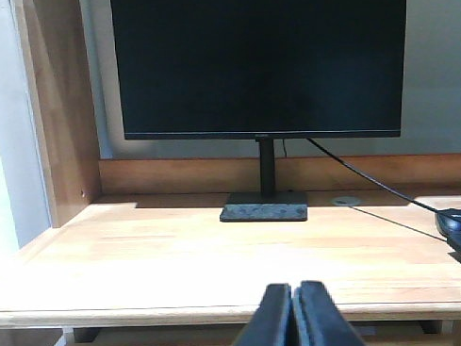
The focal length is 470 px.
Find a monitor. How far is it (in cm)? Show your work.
Location: (260, 64)
Endpoints: (121, 105), (401, 105)
Size in pixels = 401 − 121 = 280 px
Physical size ≈ 53.0 cm
Depth = focal length × physical size / size in pixels = 470 × 53.0 / 280 = 89.0 cm
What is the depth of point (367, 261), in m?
0.73
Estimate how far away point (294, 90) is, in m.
0.89
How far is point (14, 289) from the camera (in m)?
0.65
